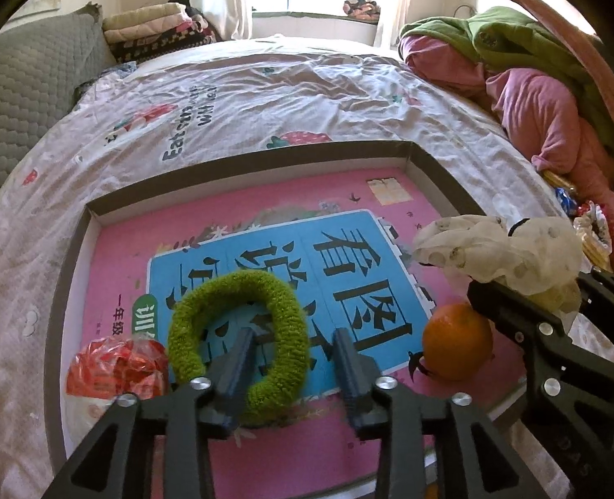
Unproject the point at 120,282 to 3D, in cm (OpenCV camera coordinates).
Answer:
(-13.1, 2.1, 14.3)

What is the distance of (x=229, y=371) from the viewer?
81mm

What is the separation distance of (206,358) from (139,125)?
1.143 feet

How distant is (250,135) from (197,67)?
0.465 metres

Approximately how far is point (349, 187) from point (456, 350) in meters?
0.148

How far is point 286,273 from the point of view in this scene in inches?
6.03

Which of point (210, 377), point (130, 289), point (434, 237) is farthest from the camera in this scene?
point (130, 289)

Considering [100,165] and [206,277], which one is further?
[100,165]

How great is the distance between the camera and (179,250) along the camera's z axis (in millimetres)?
162

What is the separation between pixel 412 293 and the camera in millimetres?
148

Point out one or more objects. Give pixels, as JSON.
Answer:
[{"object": "tray", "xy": [69, 275]}, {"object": "green ring", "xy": [296, 312]}]

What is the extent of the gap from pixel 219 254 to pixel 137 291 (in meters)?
0.063

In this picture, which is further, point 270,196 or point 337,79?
point 337,79

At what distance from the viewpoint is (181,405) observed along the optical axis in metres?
0.059

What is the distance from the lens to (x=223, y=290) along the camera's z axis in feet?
0.426

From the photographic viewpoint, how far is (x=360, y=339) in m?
0.129

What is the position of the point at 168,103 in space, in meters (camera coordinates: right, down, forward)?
(-0.226, -0.250, 0.329)

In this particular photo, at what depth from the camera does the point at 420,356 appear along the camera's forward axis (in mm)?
123
